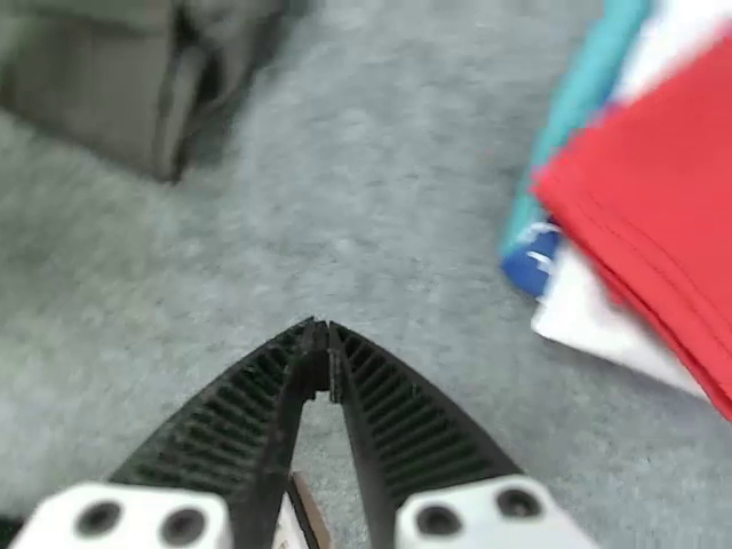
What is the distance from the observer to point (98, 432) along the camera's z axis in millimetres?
253

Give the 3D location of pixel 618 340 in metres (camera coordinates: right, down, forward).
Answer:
(0.110, 0.031, 0.222)

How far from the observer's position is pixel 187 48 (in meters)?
0.201

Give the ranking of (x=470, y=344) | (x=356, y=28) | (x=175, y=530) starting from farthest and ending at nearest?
(x=470, y=344)
(x=356, y=28)
(x=175, y=530)

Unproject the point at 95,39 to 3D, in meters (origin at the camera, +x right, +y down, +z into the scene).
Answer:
(-0.097, -0.084, 0.191)

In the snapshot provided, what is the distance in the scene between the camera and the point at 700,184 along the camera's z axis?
194 mm

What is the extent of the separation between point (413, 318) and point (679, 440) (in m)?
0.166

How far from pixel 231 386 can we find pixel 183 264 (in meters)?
0.146

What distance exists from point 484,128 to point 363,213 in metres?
0.068

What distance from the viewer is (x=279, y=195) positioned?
23.8cm

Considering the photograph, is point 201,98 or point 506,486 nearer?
point 506,486

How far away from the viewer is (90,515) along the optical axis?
0.073 meters

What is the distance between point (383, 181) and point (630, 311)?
0.120 m

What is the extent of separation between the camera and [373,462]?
9.0 cm

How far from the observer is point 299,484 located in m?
0.263

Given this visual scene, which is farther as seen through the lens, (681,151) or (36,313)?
(36,313)

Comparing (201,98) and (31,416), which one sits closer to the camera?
(201,98)

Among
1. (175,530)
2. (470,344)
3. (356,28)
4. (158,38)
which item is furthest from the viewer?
(470,344)

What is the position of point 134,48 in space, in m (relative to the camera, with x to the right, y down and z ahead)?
(-0.084, -0.081, 0.193)

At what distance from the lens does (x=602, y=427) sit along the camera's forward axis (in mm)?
277

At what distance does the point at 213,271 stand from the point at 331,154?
0.252 ft

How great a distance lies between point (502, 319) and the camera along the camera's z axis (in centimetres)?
25.9

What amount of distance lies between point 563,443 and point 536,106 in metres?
0.173
